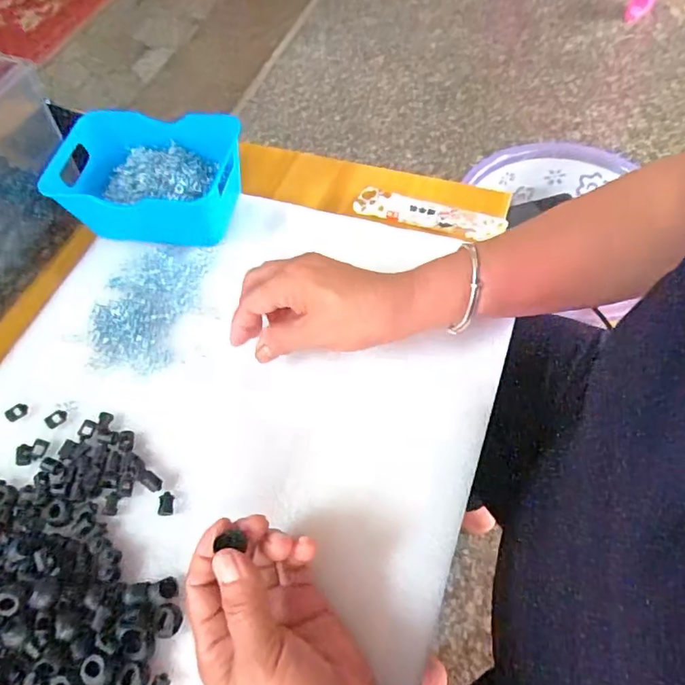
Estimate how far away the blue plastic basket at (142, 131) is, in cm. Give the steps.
Edges: (37, 182), (241, 188)
Actual size ≈ 17.7 cm
Size in pixels = √((241 - 37)² + (188 - 182)²) = 204 px
Focal length ≈ 520 px
Distance from the camera = focal length × actual size / size in pixels = 520 × 17.7 / 204 = 45.1 cm
